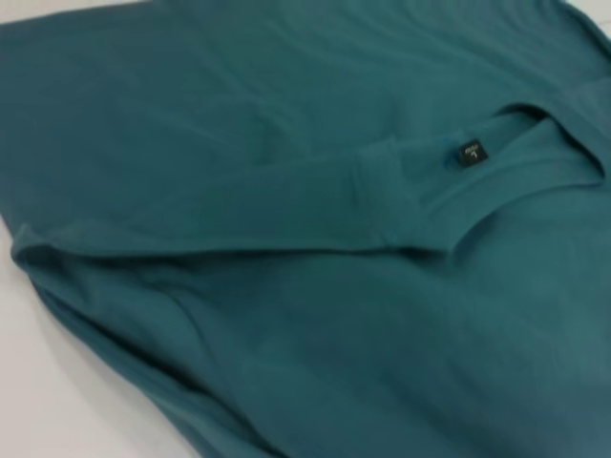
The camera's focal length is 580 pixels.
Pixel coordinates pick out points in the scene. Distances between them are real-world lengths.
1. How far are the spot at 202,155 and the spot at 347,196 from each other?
Around 86 mm.
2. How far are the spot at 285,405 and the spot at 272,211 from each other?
Around 113 mm.
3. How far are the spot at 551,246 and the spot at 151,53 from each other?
Around 279 mm.
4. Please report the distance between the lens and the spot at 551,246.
Around 321 mm.
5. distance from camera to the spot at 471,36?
Around 484 mm.
